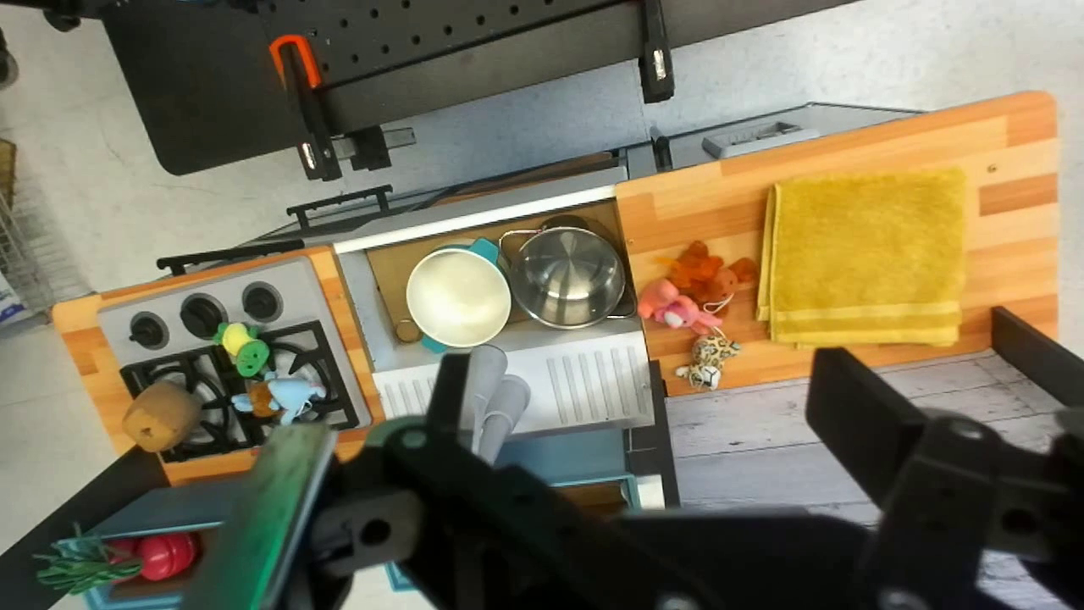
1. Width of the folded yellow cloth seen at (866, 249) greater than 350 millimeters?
no
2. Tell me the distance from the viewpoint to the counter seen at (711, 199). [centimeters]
approximately 62.5 centimeters
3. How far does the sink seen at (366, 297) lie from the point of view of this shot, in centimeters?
approximately 75.1 centimeters
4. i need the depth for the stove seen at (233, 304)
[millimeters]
approximately 724 millimeters
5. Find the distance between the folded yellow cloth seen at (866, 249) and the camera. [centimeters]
approximately 59.9 centimeters
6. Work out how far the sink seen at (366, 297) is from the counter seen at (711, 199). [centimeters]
approximately 41.5 centimeters
